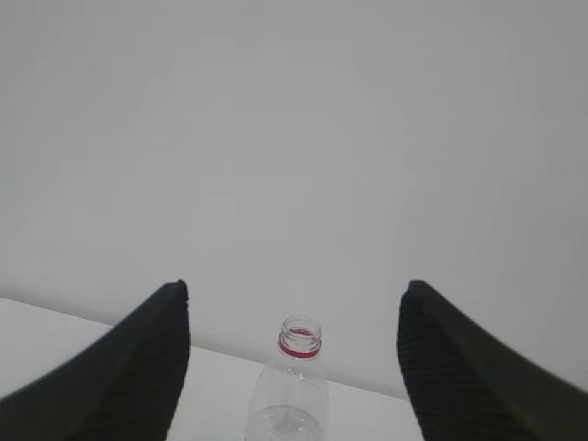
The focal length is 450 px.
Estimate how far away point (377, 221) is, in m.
0.55
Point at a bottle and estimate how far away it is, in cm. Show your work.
Pixel: (288, 408)
Endpoints: (259, 378), (324, 378)
Apparent span = 324 − 259 = 65 px
Actual span ≈ 5.0 cm
Depth = focal length × actual span / apparent span = 450 × 5.0 / 65 = 34.6 cm
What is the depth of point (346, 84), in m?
0.50
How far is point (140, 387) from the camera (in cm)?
8.5
